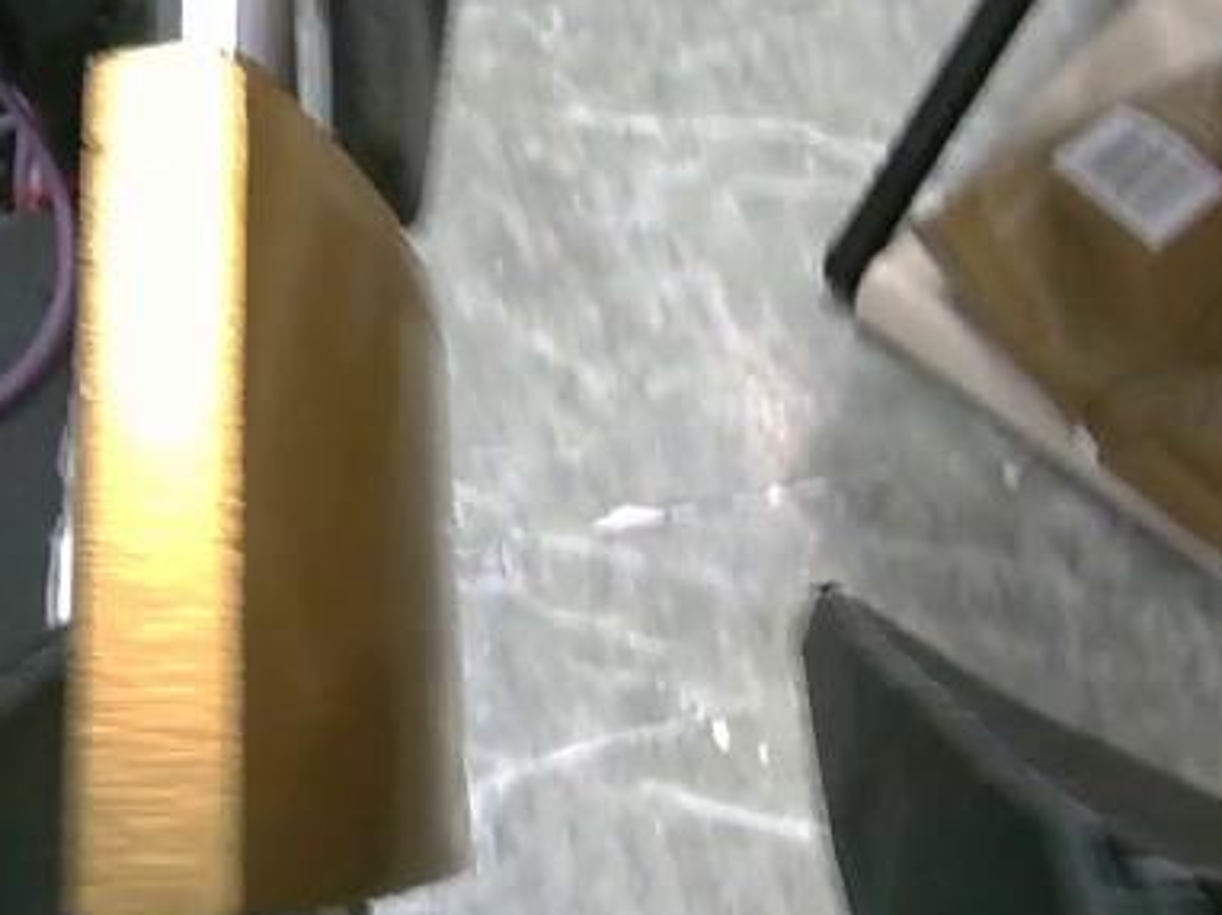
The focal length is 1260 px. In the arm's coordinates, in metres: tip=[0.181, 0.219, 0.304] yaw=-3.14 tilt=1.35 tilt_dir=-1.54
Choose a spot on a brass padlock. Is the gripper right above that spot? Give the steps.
Brass padlock: pixel (263, 651)
Spot straight below the gripper: (480, 626)
Gap right in the image ~ 0.002 m
Gap up in the image ~ -0.028 m
Image right, in the arm's axes = (cos(yaw), sin(yaw)) = (cos(-3.14), sin(-3.14)) = (-1.000, -0.002)
Image up, in the arm's axes = (-sin(yaw), cos(yaw)) = (0.002, -1.000)
Move = gap right * image right + gap up * image up = 0.002 * (-1.000, -0.002) + (-0.028) * (0.002, -1.000) = (-0.002, 0.028) m
Goal = tip + move = (0.181, 0.219) + (-0.002, 0.028) = (0.179, 0.247) m
Length of the move = sqrt((-0.002)**2 + 0.028**2) = 0.028 m
Lined up (within 0.02 m)? 0.028 >= 0.02, so no
